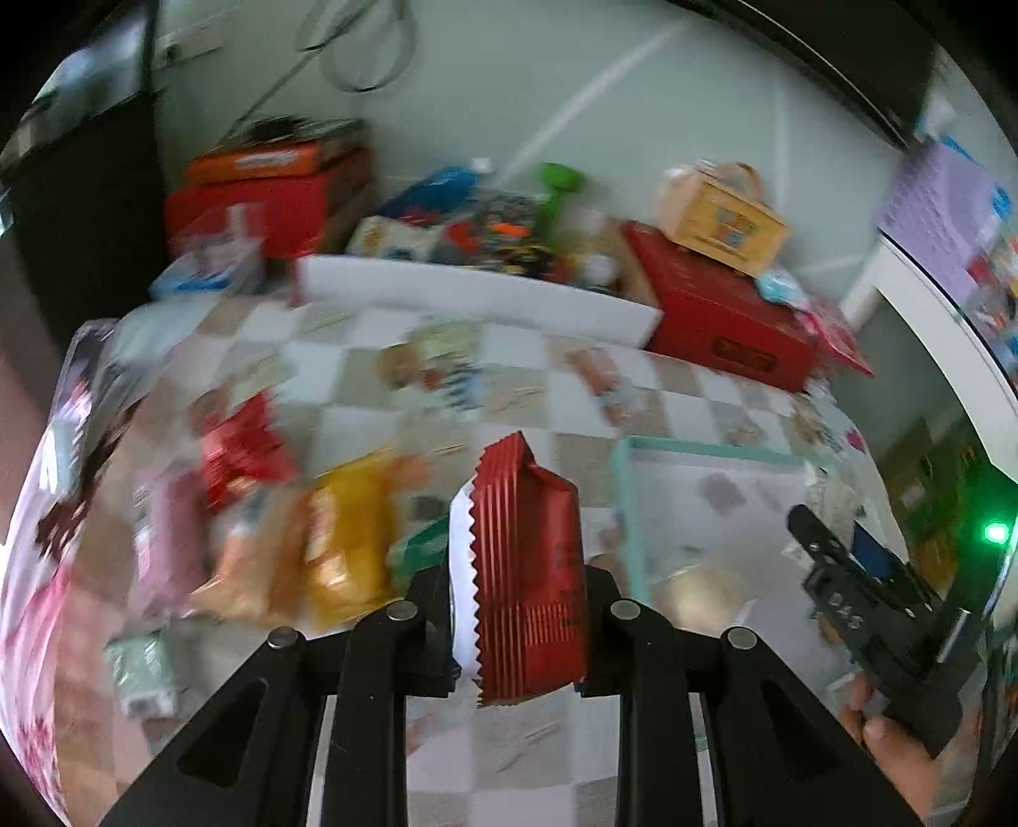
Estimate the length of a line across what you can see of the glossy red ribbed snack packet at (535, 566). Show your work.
Real size ≈ 2.8 cm
Edge pixels: (450, 571), (584, 564)
Size in the image = sqrt((584 - 450)^2 + (571 - 564)^2) = 134 px
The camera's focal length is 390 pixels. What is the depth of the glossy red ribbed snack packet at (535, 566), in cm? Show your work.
Depth = focal length * real size / size in the image = 390 * 2.8 / 134 = 8.1 cm
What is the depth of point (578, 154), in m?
0.515
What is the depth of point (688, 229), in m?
0.519
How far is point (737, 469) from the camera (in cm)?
33.5
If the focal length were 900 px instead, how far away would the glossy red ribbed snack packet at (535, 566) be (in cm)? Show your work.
Depth = focal length * real size / size in the image = 900 * 2.8 / 134 = 18.8 cm
